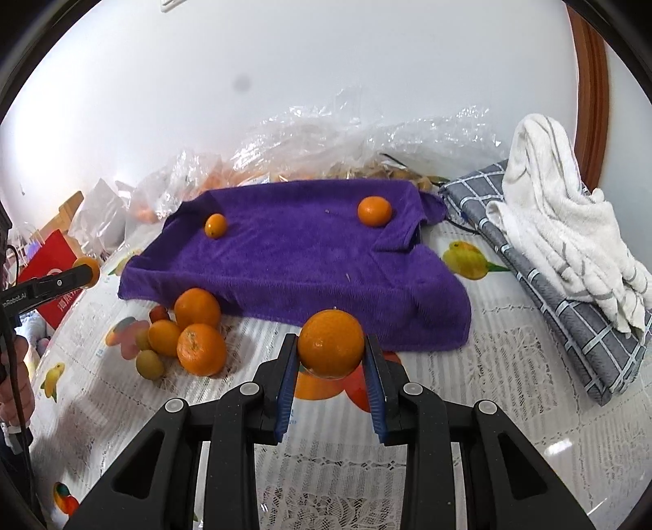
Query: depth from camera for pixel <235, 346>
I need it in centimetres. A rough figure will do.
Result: 19 centimetres
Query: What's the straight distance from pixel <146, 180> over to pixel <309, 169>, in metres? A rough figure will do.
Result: 0.32 metres
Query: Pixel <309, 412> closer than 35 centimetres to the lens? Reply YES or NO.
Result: YES
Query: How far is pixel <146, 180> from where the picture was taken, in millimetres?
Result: 358 millimetres
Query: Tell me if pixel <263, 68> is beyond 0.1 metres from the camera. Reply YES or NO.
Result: YES
